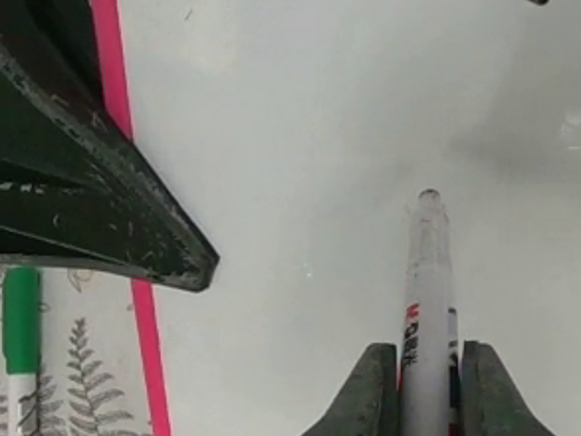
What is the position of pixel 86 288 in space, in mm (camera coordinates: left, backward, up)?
(79, -355, -28)

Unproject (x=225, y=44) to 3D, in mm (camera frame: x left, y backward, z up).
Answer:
(14, -202, 39)

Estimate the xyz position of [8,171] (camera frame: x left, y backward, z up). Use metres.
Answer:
(0.067, -0.222, 0.011)

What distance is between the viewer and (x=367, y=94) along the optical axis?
197 mm

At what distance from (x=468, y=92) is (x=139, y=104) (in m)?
0.08

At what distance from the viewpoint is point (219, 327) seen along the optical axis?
25.1 centimetres

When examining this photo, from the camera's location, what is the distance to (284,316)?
0.793 ft

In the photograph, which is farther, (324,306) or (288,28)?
(324,306)

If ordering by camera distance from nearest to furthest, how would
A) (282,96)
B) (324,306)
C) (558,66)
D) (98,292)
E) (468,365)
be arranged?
1. (468,365)
2. (558,66)
3. (282,96)
4. (324,306)
5. (98,292)

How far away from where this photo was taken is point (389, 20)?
0.19 metres

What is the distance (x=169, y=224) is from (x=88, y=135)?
0.03 m

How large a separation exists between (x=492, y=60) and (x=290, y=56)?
1.80 inches

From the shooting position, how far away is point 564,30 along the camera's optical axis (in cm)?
17.5

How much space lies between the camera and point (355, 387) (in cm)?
12.0

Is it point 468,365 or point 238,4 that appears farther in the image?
point 238,4

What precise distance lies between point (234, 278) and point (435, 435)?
0.13 m

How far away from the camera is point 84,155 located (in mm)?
216

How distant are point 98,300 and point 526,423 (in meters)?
0.27

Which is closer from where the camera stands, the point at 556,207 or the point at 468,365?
the point at 468,365

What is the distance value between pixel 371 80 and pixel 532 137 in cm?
3.9

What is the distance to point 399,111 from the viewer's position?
19.7 cm

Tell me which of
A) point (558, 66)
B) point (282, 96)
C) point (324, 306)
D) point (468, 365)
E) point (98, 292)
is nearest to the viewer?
point (468, 365)

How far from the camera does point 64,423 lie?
1.138 feet
